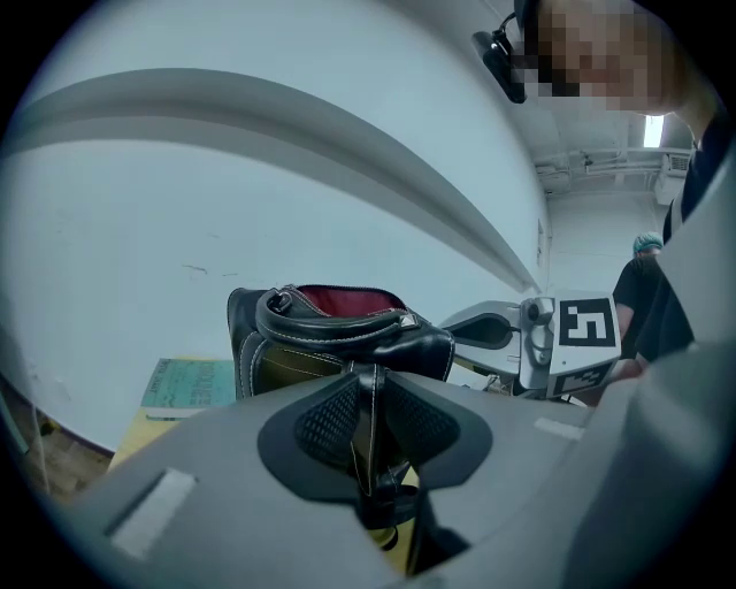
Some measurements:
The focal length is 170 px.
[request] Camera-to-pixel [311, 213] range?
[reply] 0.506 m.
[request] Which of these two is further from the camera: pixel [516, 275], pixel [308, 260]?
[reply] Pixel [516, 275].
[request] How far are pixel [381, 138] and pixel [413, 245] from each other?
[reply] 0.436 m.
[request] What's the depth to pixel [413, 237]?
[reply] 0.730 m.
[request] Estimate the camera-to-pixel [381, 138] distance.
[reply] 0.429 m.
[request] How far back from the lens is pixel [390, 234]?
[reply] 0.667 m.
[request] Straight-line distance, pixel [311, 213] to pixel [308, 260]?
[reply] 0.151 m.
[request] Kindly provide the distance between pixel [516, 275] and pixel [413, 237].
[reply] 1.540 m.
